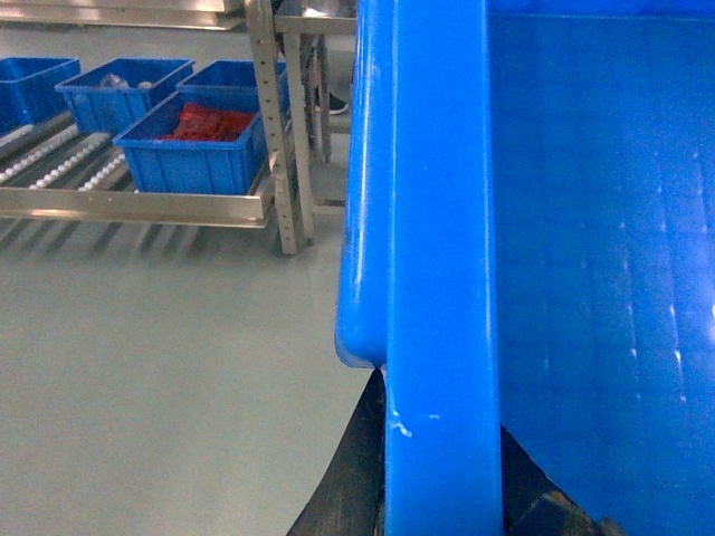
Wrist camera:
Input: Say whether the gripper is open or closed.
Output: Can't tell; its jaws aren't clearly visible.
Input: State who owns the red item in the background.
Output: Can't tell from the photo.
Input: From this vantage point, how far off is the spot at pixel <134, 206>? Round it. Answer in a sentence.
Output: From the viewpoint of this photo, the spot at pixel <134, 206> is 129 cm away.
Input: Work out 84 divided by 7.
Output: 12
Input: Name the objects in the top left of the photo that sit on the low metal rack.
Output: Blue bins
